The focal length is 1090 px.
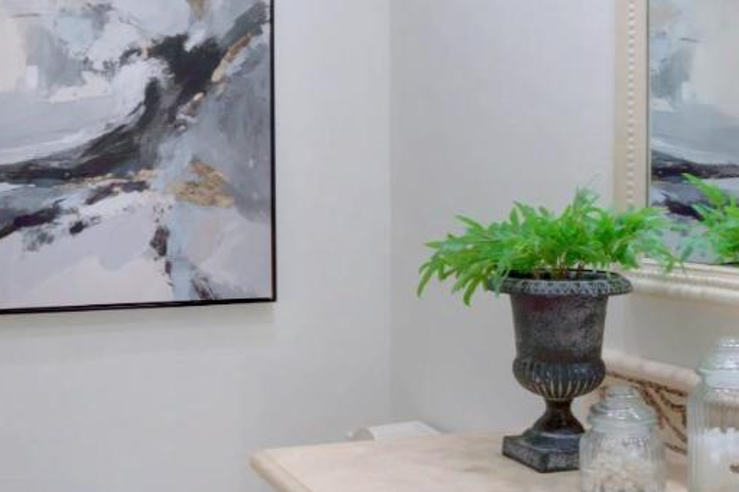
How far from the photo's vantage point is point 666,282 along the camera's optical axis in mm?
1736

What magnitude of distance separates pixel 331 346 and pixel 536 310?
1.18m

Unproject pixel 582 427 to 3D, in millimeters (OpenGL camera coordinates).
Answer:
(331, -284, -1723)

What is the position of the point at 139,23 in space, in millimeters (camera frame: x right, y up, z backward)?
(-531, 512, -2469)

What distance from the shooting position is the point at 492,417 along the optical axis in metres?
2.26

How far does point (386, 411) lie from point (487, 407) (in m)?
0.54

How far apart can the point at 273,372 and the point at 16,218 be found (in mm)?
719

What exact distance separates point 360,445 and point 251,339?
0.87 meters

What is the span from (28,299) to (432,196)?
3.11 feet

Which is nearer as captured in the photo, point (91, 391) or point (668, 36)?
point (668, 36)

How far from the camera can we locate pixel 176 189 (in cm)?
251

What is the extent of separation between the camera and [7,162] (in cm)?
237

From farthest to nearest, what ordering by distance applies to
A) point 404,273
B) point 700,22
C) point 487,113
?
point 404,273, point 487,113, point 700,22

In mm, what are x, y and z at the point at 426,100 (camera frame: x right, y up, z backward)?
(131, 341, -2540)

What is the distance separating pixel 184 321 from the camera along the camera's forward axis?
2.57 metres

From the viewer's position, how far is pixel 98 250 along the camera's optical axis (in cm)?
245

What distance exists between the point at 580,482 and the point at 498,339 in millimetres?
744

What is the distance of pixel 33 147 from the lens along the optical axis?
94.0 inches

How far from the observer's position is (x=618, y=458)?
146cm

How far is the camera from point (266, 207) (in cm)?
260

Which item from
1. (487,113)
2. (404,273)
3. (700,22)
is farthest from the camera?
(404,273)

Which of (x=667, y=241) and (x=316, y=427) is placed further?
(x=316, y=427)

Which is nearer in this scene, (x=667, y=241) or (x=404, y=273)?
(x=667, y=241)
